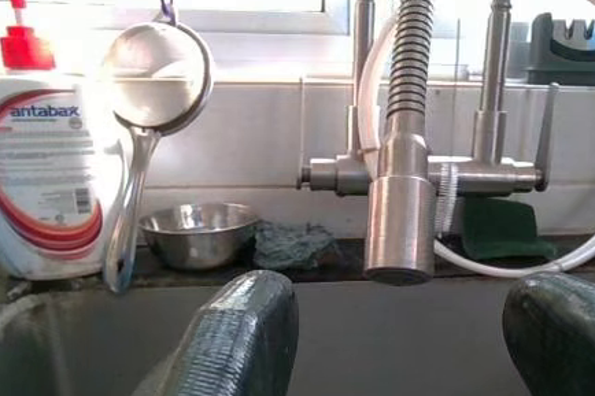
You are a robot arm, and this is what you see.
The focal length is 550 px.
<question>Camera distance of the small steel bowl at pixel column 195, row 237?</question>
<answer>about 0.385 meters</answer>
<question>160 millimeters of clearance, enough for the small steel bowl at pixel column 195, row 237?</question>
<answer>yes</answer>
